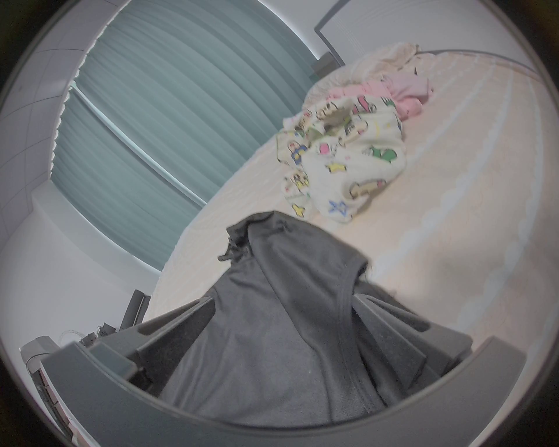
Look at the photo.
Q: I need to know: is the spot at column 216, row 123 over 80 in from the camera? Answer in JSON.
A: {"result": false}
Q: Depth estimate for the spot at column 398, row 184, please. Give it in inches. Answer in JSON.
A: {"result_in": 5.6}
Q: Which of the spot at column 218, row 318 or the spot at column 409, row 263 is the shorter distance from the camera? Answer in JSON.
A: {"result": "spot at column 409, row 263"}
Q: Compare the depth of the spot at column 231, row 264 and the spot at column 191, row 313. Which is farther? Answer in JSON.
A: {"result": "spot at column 231, row 264"}
Q: Compute the depth of the spot at column 244, row 156 in camera coordinates. Give it in inches. Answer in JSON.
A: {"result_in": 53.6}
